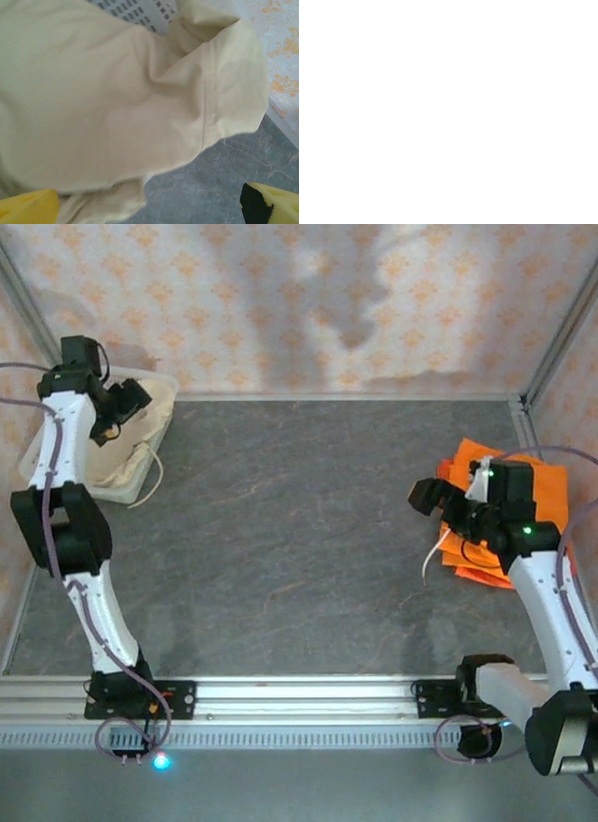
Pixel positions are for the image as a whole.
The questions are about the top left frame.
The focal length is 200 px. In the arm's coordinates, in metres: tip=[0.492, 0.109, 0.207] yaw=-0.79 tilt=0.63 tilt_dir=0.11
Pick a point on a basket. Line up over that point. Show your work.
Basket: at (133, 9)
Spot straight below the gripper: (114, 167)
Gap right in the picture ≈ 0.058 m
Gap up in the picture ≈ 0.199 m
Picture right, in the arm's axes = (cos(yaw), sin(yaw)) = (cos(-0.79), sin(-0.79)) = (0.704, -0.710)
Picture up, in the arm's axes = (-sin(yaw), cos(yaw)) = (0.710, 0.704)
Move = gap right * picture right + gap up * picture up = 0.058 * (0.704, -0.710) + 0.199 * (0.710, 0.704) = (0.182, 0.099) m
Goal = tip + move = (0.492, 0.109) + (0.182, 0.099) = (0.674, 0.208) m
Length of the move = sqrt(0.182^2 + 0.099^2) = 0.207 m
Already lined up (within 0.02 m)? 0.207 >= 0.02, so no
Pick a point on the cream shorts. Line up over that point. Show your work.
Cream shorts: at (113, 100)
Spot straight below the gripper: (114, 167)
Gap right in the picture ≈ 0.010 m
Gap up in the picture ≈ 0.058 m
Picture right, in the arm's axes = (cos(yaw), sin(yaw)) = (cos(-0.79), sin(-0.79)) = (0.704, -0.710)
Picture up, in the arm's axes = (-sin(yaw), cos(yaw)) = (0.710, 0.704)
Move = gap right * picture right + gap up * picture up = 0.010 * (0.704, -0.710) + 0.058 * (0.710, 0.704) = (0.048, 0.034) m
Goal = tip + move = (0.492, 0.109) + (0.048, 0.034) = (0.540, 0.143) m
Length of the move = sqrt(0.048^2 + 0.034^2) = 0.059 m
Already lined up (within 0.02 m)? 0.059 >= 0.02, so no
